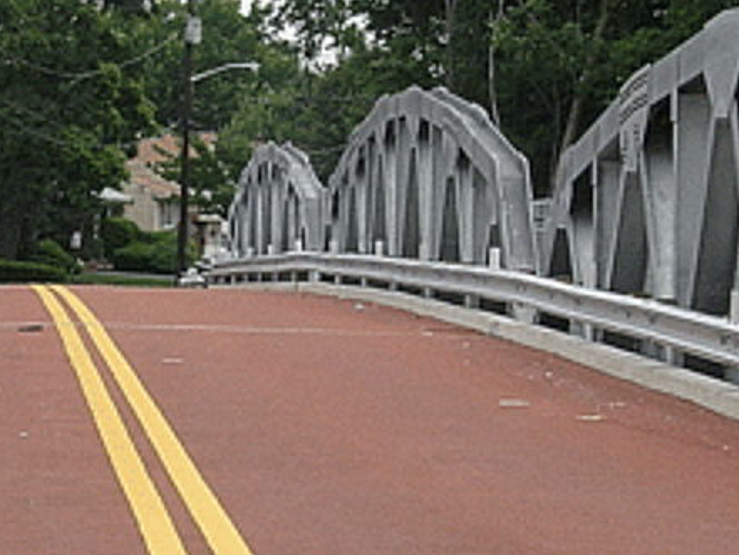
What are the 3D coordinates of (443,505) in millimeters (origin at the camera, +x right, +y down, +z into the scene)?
(312, 972, 10657)

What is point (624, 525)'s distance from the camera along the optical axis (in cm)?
1019

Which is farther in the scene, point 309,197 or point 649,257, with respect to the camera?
point 309,197

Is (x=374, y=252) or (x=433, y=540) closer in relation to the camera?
(x=433, y=540)

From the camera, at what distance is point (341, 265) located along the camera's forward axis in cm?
3040

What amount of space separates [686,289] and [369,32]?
4532cm

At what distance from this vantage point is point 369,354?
61.9 ft

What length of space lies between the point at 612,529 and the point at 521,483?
1.40 meters

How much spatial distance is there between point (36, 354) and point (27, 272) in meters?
53.0

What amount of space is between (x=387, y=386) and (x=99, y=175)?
187 ft

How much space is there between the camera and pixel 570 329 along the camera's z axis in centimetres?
1966

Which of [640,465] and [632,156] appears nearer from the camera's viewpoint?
[640,465]

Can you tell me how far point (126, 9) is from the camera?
73.9 meters

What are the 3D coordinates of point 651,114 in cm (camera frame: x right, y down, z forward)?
(193, -112, 1731)

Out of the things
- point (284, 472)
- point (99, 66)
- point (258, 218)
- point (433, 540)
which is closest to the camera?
point (433, 540)

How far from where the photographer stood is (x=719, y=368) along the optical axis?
15831 millimetres

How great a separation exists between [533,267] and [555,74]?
31219mm

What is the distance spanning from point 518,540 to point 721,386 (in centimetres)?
553

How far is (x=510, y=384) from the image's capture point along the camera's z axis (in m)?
16.5

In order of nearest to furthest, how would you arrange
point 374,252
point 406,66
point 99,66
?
point 374,252 < point 406,66 < point 99,66

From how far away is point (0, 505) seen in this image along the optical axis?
33.7ft

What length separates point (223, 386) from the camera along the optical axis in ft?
52.4

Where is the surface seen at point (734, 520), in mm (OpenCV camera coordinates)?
(1504, 1004, 10414)
